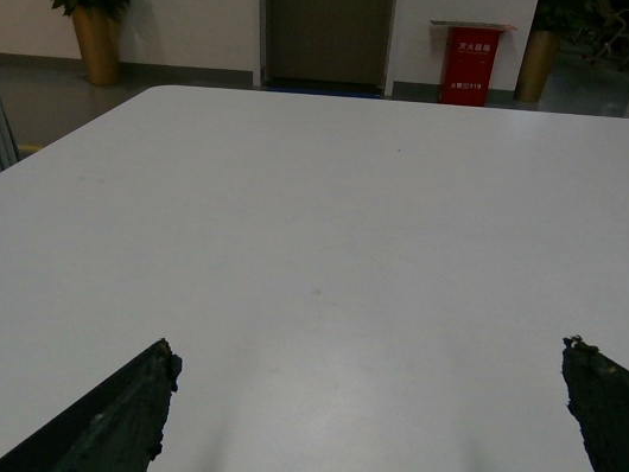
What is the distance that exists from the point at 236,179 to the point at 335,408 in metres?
0.254

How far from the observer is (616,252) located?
320 millimetres

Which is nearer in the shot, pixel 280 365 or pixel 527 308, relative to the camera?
pixel 280 365

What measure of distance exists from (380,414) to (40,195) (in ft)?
1.019

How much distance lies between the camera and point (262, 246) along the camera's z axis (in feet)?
1.011

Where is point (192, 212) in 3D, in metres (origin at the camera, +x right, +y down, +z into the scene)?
(-0.088, -0.016, 0.346)

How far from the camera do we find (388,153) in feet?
1.569

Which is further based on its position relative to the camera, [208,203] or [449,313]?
[208,203]

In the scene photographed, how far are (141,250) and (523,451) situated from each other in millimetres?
236

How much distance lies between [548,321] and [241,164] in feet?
0.949

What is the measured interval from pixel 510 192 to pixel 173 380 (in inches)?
14.61

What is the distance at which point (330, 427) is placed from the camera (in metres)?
0.182

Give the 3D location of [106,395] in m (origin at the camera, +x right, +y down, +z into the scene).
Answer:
(-0.035, 0.027, 0.078)

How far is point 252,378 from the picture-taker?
0.204 meters

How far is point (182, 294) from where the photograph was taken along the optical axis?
0.258 metres

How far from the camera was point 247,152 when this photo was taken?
1.523ft

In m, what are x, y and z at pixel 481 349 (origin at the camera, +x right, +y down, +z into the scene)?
(0.081, 0.055, 0.227)

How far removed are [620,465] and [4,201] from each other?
399 millimetres

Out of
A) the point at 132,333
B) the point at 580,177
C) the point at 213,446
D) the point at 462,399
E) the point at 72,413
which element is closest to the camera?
the point at 72,413

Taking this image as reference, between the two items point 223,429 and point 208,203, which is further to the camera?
point 208,203

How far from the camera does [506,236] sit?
33.4cm

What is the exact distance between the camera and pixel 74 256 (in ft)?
0.945

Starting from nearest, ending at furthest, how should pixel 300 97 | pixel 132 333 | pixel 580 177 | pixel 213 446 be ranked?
pixel 213 446 → pixel 132 333 → pixel 580 177 → pixel 300 97
